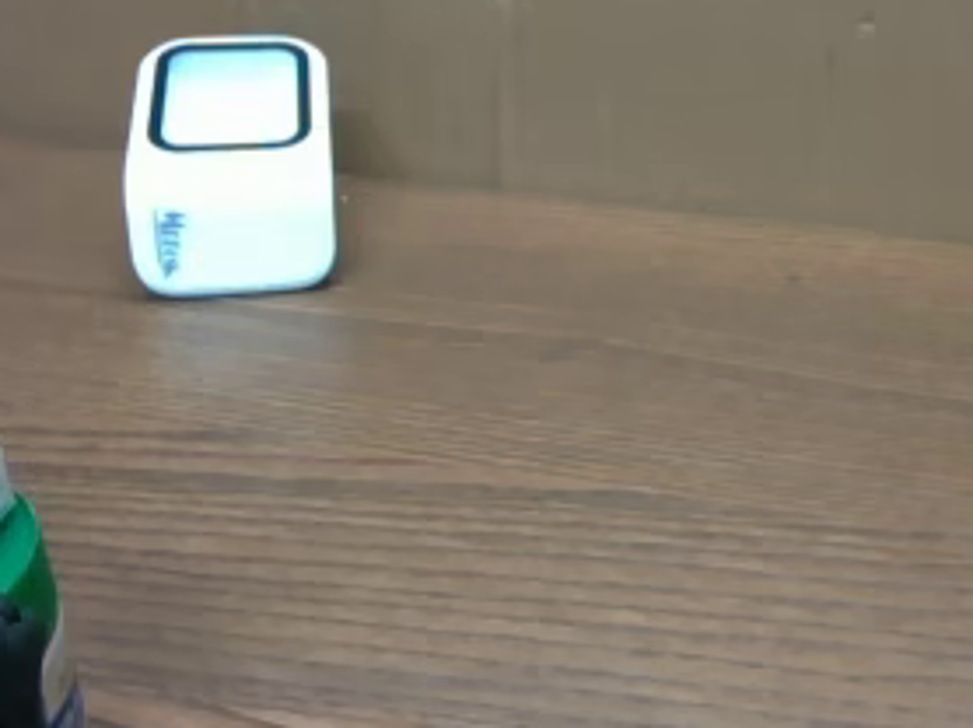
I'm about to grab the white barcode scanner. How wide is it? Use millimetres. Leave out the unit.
87
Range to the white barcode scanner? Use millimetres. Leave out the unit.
508
